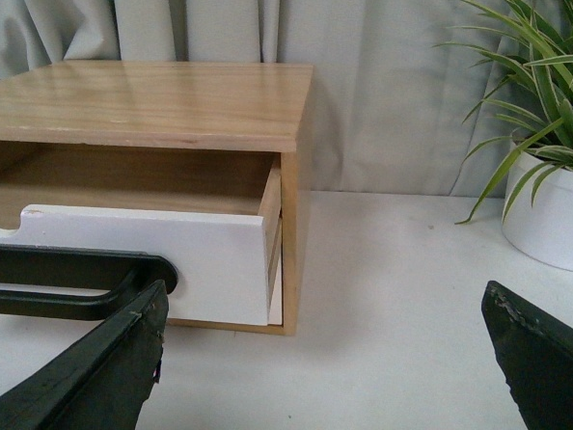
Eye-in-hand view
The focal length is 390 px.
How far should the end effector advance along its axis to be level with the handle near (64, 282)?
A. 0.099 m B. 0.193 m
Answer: A
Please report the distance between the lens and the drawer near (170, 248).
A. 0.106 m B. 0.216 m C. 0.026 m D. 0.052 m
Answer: B
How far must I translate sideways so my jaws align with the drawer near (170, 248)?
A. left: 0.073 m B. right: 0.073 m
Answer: A
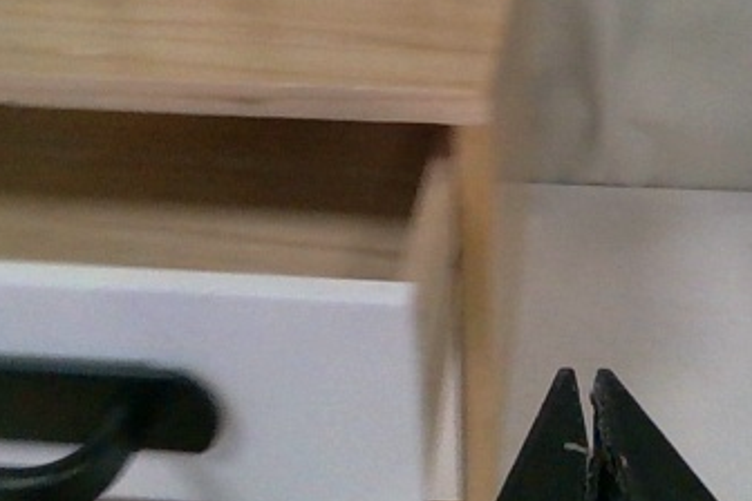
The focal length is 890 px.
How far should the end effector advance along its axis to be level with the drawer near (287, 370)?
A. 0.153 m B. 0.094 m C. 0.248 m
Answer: B
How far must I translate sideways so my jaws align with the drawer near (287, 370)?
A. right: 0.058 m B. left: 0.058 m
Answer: B
